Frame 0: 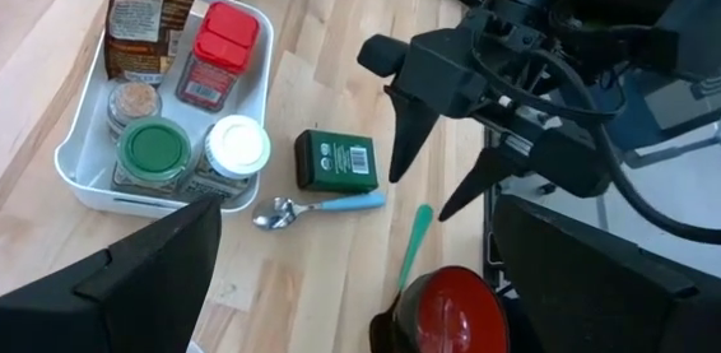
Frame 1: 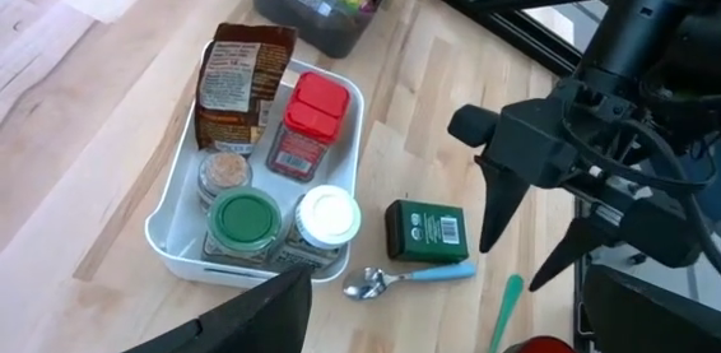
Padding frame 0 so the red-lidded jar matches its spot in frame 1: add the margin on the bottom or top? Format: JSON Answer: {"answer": "top"}
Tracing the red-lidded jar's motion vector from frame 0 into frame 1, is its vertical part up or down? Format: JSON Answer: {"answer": "down"}
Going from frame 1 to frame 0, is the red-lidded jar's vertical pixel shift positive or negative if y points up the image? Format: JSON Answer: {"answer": "positive"}
